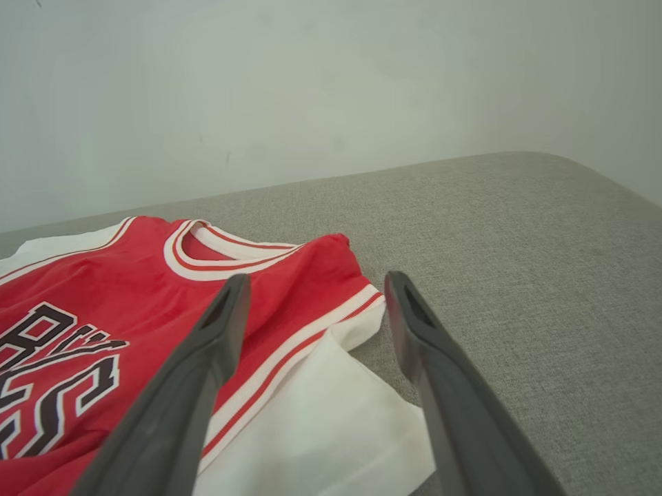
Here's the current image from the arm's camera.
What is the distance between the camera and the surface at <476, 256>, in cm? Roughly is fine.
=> 24
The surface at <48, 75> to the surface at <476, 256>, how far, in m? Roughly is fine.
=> 0.60
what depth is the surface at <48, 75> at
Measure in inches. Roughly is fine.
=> 19
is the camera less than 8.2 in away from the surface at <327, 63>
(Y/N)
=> N
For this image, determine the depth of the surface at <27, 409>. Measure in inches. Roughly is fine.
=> 5
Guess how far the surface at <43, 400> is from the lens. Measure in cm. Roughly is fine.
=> 14
